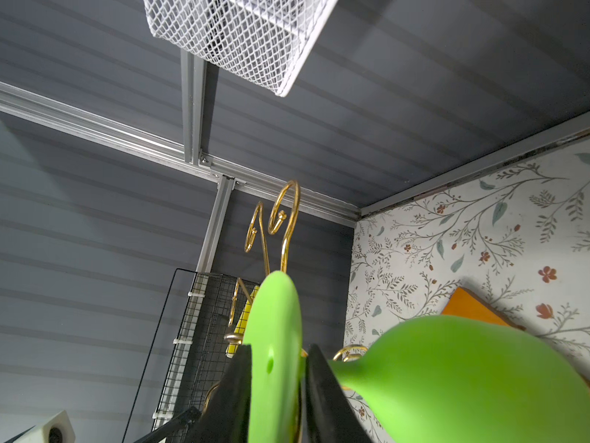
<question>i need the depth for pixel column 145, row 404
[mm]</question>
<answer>Its depth is about 479 mm.</answer>
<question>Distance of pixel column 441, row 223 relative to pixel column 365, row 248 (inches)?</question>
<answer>approx 8 in</answer>
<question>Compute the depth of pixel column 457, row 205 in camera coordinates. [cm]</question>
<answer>The camera is 44 cm from pixel column 457, row 205.</answer>
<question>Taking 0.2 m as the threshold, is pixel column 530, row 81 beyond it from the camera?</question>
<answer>yep</answer>
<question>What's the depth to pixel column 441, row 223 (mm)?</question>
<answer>Roughly 456 mm.</answer>
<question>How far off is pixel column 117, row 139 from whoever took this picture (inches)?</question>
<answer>The camera is 21 in from pixel column 117, row 139.</answer>
